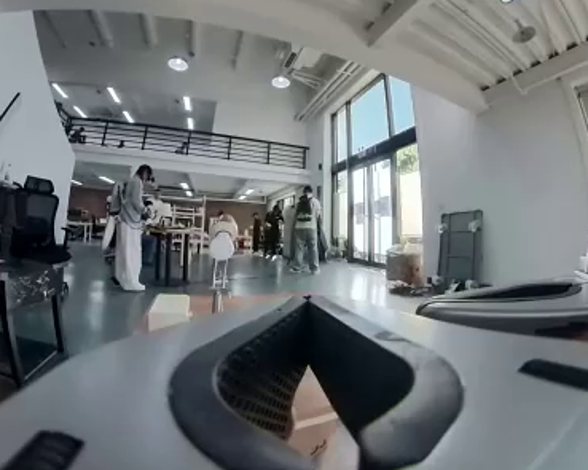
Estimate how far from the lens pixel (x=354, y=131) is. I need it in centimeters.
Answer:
588.3cm
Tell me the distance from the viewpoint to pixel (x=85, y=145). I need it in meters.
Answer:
4.980m
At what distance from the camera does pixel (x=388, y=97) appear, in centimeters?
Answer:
452.4cm
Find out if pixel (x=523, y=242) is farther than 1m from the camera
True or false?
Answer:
true
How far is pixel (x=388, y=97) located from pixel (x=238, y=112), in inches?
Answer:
172.4in
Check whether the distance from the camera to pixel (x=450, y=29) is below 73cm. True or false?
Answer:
false
